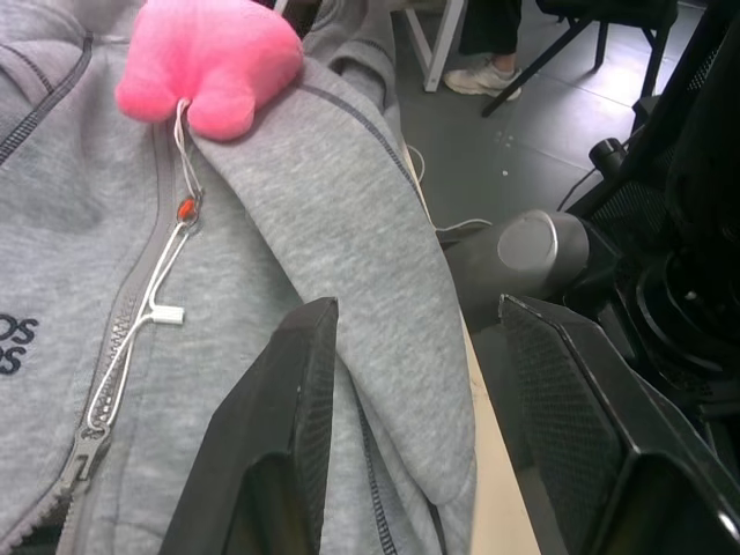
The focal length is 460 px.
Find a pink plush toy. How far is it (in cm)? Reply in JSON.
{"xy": [220, 54], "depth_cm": 19.8}
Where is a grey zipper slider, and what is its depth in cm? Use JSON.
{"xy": [88, 439], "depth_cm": 15.6}
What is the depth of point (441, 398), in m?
0.174
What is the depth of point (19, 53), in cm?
21.1
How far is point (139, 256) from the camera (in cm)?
20.3
